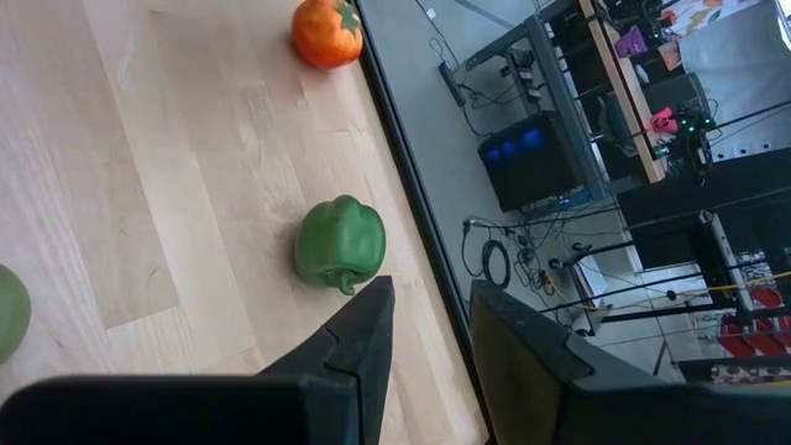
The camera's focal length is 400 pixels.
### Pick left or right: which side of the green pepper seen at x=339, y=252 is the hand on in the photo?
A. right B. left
A

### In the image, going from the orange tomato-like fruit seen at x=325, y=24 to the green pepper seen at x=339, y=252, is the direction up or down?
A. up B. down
B

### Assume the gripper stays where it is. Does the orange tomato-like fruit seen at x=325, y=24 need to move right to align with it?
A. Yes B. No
A

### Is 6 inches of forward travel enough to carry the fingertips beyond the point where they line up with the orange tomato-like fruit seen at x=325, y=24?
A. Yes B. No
B

